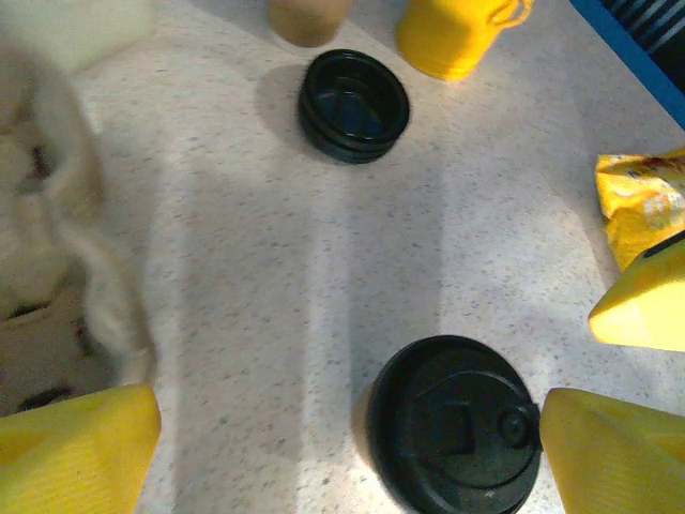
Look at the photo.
Question: If the robot picked up the black lid near (353, 104), would it need to carry it left or right to reach the chip bag near (640, 187)?
Answer: right

Question: With the chip bag near (640, 187) as the reference, is the black lid near (353, 104) down or up on screen?
Answer: up

